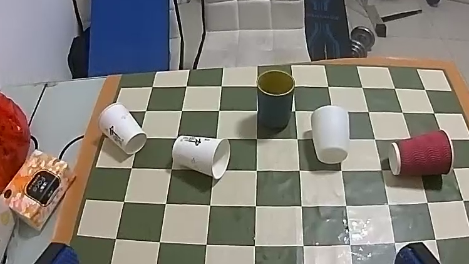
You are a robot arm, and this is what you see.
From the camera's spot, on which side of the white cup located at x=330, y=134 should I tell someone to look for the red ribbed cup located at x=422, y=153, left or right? right
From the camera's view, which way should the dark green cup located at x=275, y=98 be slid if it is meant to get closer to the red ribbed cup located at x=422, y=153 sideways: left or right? right
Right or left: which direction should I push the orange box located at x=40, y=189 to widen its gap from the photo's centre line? left
